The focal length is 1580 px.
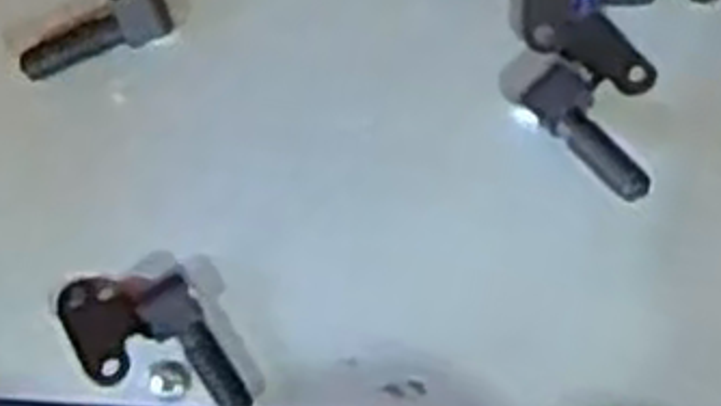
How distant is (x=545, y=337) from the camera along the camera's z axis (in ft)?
1.248

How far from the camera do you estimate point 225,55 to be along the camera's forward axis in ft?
1.220

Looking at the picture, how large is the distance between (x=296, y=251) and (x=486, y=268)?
0.045 metres

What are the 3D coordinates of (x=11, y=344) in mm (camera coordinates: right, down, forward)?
(-83, 34, 371)

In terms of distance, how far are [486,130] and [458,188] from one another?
1.5 centimetres

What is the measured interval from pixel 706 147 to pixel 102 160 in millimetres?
142

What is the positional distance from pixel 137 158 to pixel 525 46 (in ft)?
0.311

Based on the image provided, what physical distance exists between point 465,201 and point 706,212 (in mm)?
57

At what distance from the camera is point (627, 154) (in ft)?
1.197

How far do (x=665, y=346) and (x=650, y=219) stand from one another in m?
0.030

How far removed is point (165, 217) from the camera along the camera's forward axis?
0.372 metres

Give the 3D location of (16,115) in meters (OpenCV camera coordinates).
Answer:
(-0.081, -0.020, 0.366)

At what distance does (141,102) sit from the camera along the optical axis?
14.59 inches

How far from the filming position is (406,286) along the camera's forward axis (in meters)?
0.378

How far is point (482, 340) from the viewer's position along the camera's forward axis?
1.246 feet

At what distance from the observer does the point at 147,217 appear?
14.62 inches

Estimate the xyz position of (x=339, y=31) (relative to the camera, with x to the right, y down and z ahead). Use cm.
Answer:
(-0.5, -4.0, 37.2)

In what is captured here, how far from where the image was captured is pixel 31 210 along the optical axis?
368 mm
